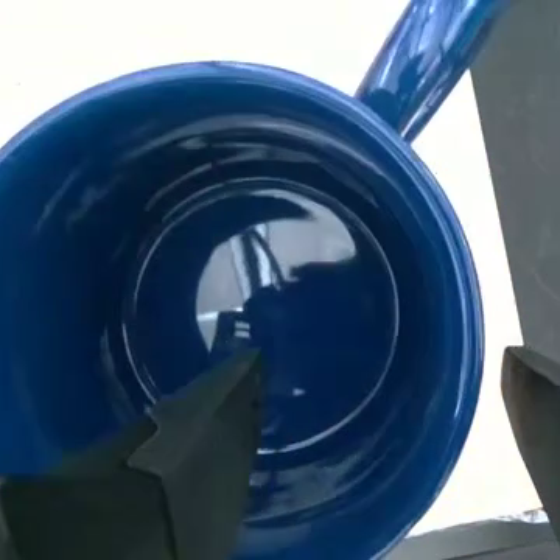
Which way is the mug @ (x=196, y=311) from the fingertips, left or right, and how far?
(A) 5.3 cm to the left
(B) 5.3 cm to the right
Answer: A
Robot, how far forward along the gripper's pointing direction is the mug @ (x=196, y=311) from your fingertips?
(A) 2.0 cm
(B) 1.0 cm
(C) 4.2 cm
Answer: C
